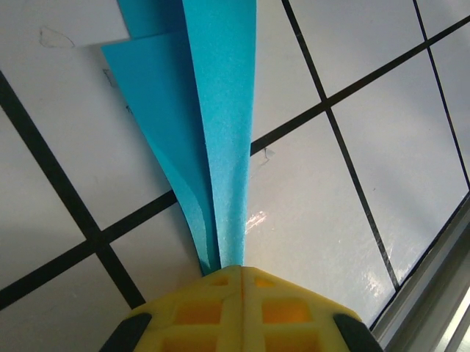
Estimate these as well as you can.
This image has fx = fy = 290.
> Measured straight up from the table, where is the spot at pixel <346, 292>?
approximately 0.000 m
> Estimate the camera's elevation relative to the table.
approximately 0.084 m
